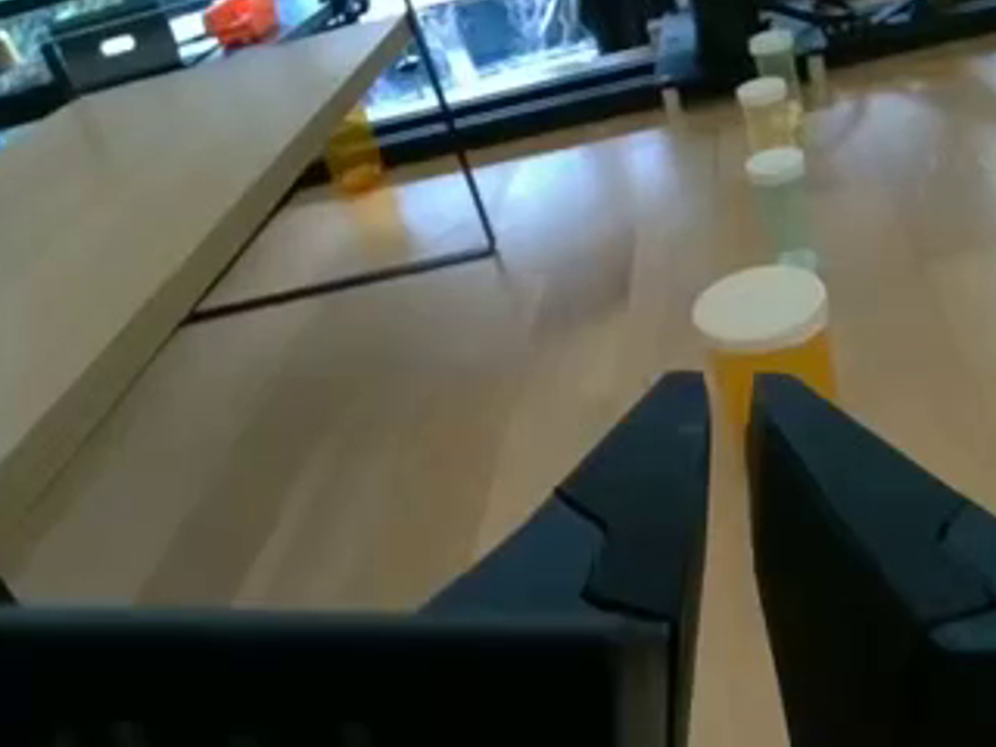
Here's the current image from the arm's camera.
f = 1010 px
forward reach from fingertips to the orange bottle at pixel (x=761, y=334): 21.4 cm
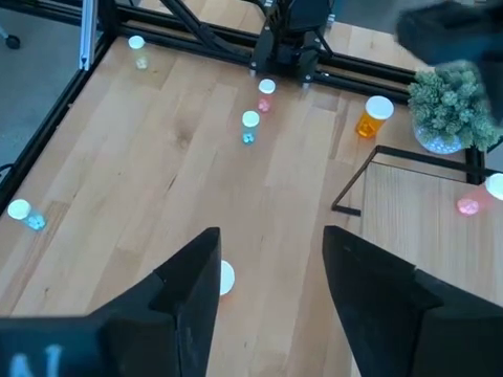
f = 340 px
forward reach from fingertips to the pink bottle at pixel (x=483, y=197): 23.9 cm
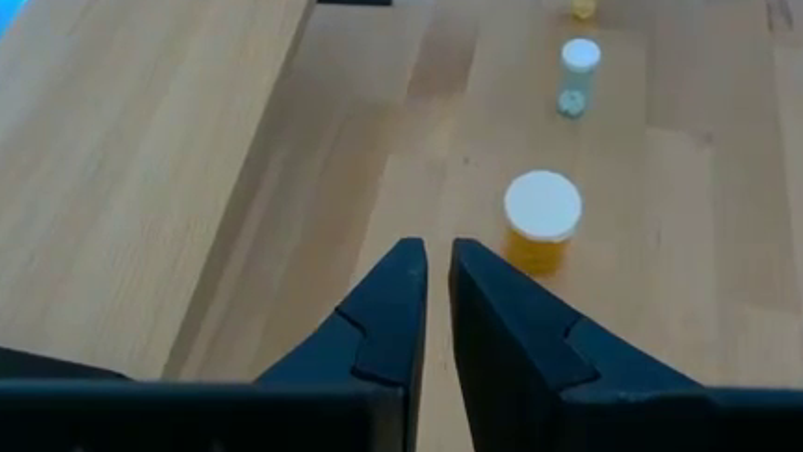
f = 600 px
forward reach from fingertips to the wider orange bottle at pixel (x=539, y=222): 22.5 cm
